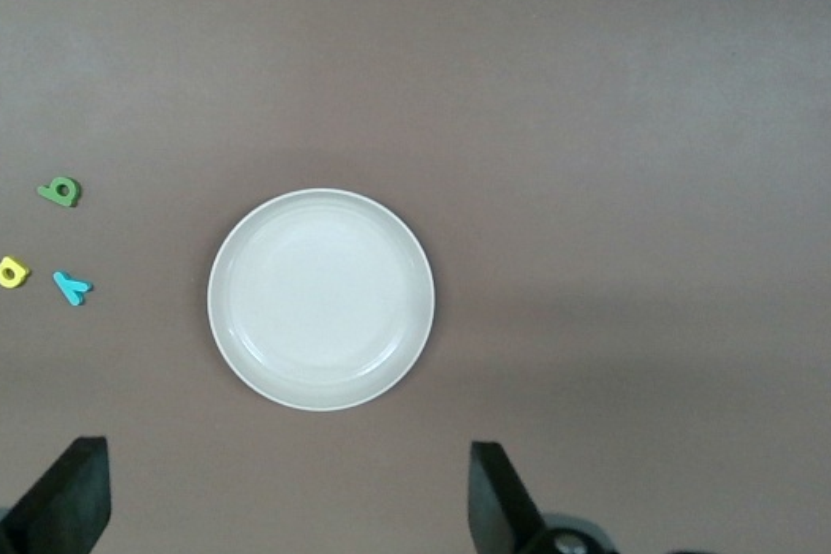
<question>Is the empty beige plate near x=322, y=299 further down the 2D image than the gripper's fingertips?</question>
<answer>no</answer>
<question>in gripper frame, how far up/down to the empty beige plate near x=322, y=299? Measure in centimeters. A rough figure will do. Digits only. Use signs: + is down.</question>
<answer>5</answer>
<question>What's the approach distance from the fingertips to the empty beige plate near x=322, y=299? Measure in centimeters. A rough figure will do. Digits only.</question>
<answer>39</answer>
